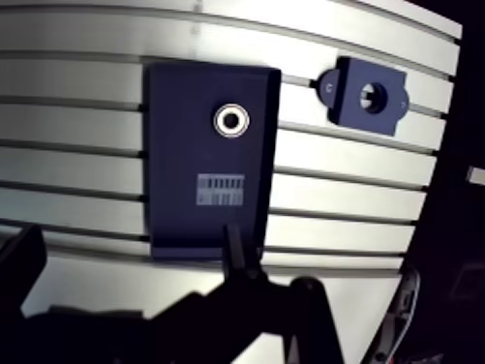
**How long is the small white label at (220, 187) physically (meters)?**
0.051 meters

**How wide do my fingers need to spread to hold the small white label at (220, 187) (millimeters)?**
35 millimeters

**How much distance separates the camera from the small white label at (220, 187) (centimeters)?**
40.2 centimeters

